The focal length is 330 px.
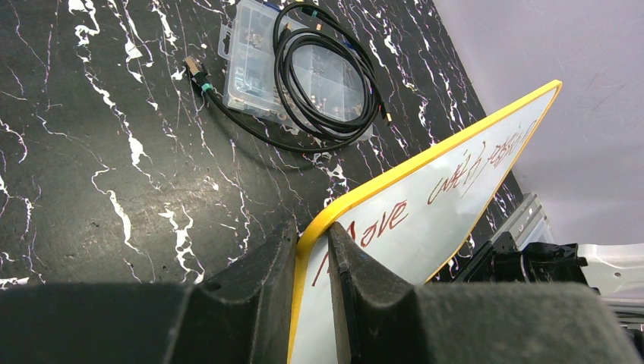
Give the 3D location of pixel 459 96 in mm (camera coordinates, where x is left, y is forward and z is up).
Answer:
(-310, 704, 191)

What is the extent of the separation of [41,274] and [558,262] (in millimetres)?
628

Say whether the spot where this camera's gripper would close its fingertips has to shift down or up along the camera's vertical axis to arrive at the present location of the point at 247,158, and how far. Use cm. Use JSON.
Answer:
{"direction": "up", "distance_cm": 4.9}

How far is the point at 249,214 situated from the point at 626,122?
72.1 cm

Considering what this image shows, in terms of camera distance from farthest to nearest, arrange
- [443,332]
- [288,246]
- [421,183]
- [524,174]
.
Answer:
1. [524,174]
2. [421,183]
3. [288,246]
4. [443,332]

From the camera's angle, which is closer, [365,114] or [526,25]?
[365,114]

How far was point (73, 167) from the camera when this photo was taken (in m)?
0.28

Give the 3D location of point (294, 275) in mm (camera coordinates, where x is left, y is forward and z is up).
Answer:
(10, 146, -40)

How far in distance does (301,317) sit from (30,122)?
0.28 m

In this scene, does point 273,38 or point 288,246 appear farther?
point 273,38

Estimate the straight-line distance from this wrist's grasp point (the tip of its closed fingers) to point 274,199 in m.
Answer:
0.24

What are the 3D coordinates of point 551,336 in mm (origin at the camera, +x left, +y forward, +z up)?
(-22, 30, -14)

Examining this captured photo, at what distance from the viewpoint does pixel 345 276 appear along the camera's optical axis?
0.273 feet

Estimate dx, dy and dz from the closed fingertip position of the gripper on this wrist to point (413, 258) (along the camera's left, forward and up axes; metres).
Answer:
(-0.088, 0.138, -0.046)

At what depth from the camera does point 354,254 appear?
0.10 m

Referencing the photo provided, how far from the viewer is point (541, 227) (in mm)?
761

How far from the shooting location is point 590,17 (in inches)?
23.56

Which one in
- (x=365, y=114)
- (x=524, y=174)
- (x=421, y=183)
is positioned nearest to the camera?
(x=421, y=183)

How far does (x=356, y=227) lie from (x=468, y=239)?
0.50 m

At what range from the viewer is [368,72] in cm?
45.6

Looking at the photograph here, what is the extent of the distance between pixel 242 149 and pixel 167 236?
0.416ft

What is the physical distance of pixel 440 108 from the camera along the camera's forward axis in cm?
65.0

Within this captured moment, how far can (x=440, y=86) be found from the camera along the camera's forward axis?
67.1 centimetres

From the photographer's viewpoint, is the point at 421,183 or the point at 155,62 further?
the point at 155,62

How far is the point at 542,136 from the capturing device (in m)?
0.72

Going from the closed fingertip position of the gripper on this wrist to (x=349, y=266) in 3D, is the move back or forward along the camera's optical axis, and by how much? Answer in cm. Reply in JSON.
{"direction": "back", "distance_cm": 6.0}

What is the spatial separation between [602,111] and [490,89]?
21.4cm
